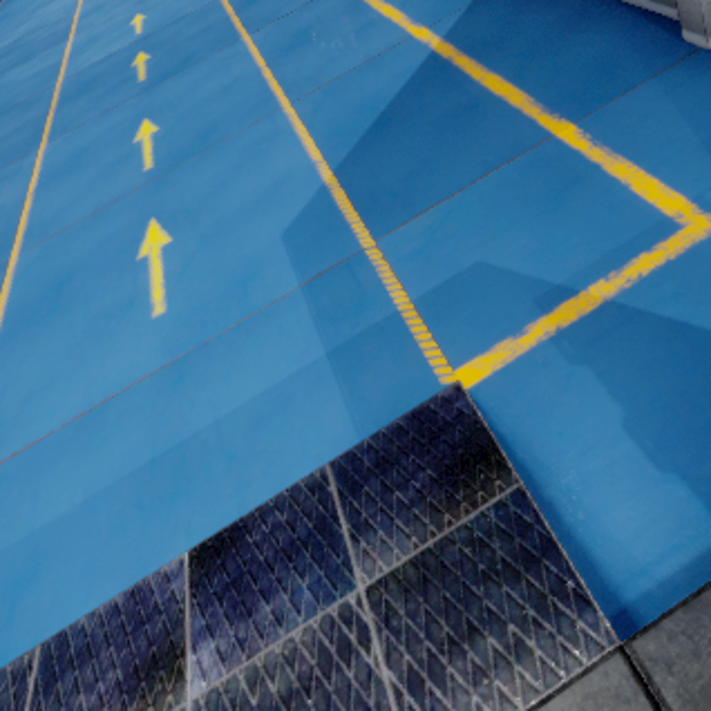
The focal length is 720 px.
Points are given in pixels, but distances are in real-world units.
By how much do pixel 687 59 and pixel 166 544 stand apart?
19.0 feet

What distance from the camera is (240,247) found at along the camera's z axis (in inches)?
288

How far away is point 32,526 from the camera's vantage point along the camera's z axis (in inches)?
232

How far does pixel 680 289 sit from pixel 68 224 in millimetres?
8002

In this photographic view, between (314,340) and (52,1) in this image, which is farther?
(52,1)

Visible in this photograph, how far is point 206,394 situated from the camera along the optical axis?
5.95 metres

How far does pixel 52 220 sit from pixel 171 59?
5.01 meters

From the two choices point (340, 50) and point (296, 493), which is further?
point (340, 50)

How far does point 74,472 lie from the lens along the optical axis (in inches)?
240

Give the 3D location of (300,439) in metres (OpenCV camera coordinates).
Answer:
(-0.33, 0.52, 5.11)

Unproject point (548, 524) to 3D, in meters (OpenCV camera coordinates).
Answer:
(1.03, 0.86, 3.80)

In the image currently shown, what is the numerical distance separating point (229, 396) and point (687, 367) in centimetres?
340

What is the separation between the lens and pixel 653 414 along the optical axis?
12.7ft

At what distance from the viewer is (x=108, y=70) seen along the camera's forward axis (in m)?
14.8

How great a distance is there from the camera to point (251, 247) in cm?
722

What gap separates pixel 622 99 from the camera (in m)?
5.95

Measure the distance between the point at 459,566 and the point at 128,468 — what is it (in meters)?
2.97

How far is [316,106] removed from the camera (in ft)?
29.3

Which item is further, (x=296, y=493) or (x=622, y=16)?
(x=622, y=16)

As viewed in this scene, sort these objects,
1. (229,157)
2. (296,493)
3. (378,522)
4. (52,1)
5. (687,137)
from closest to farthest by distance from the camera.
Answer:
1. (378,522)
2. (296,493)
3. (687,137)
4. (229,157)
5. (52,1)

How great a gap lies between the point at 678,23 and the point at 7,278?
324 inches

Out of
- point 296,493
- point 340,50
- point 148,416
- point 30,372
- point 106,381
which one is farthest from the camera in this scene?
point 340,50

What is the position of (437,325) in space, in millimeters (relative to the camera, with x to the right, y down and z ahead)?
(613, -241, 5195)
